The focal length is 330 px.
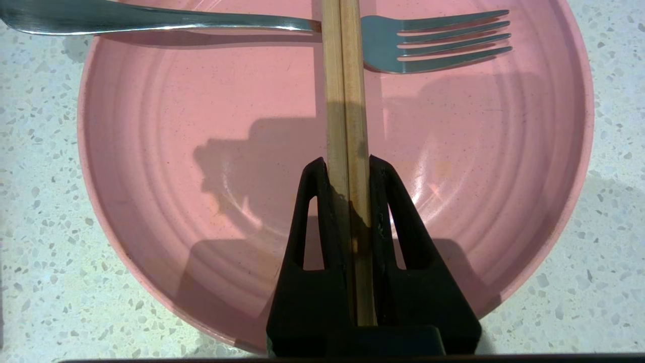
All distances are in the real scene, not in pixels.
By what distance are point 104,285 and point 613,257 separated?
0.786ft

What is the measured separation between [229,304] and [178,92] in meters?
0.102

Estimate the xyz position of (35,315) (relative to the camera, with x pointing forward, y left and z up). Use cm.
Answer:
(15.9, 13.8, -6.3)

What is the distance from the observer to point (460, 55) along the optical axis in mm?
152

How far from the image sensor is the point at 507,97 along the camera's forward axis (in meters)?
0.148

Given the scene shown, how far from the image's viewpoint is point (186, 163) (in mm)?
155

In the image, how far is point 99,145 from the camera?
0.138 meters

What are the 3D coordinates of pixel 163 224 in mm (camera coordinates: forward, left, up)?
(144, 68, -16)

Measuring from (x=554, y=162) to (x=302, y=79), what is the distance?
0.117m

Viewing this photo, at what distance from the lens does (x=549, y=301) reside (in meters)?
0.147

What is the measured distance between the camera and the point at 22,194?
17.0 cm

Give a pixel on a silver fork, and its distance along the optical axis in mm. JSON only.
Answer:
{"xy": [433, 42], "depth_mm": 155}

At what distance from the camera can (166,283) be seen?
12.5cm

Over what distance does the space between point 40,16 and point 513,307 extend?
0.783 ft

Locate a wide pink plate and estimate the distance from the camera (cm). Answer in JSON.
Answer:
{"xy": [201, 152], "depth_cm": 15.5}

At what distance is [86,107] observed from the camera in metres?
0.136
